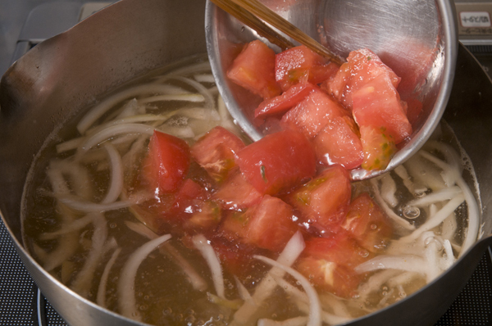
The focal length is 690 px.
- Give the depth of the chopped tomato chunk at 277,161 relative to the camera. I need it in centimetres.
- Around 30.7 cm.
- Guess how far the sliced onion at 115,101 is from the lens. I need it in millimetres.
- Around 371 mm.
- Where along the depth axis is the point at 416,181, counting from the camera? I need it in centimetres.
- Around 33.3 cm.
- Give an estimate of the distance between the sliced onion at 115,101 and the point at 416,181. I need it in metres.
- Around 0.162 m.
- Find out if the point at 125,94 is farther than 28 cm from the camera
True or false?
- True.
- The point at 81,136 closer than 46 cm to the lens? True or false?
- True.
